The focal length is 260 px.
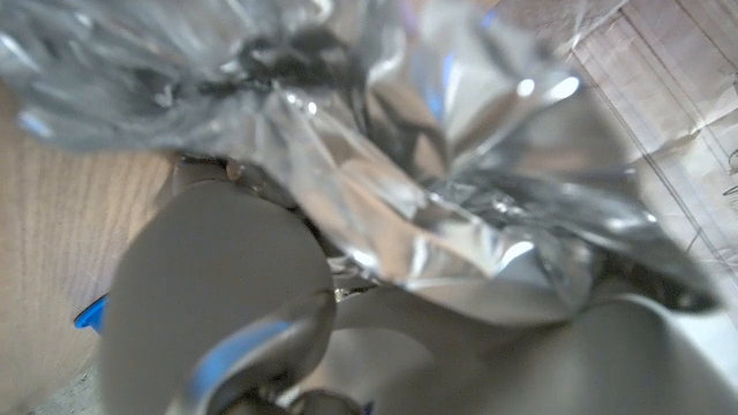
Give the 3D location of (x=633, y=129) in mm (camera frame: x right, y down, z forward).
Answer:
(327, -94, 310)

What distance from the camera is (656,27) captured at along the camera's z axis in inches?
11.13

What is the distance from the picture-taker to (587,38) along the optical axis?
12.27 inches

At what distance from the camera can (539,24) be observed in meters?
0.330

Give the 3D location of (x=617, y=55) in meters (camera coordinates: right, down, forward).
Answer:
(0.300, -0.172, 0.302)

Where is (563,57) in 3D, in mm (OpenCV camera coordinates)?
(255, -184, 327)

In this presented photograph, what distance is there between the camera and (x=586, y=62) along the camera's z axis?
0.317 meters

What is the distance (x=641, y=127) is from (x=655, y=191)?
7.5 centimetres

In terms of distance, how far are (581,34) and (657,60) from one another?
0.081m

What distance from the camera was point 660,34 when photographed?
283mm

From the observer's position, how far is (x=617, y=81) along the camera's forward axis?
307mm

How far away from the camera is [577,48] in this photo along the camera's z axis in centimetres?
31.8

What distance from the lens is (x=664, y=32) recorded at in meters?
0.281

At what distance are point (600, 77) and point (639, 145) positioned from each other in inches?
3.52

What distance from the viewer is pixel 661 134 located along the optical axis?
299 millimetres
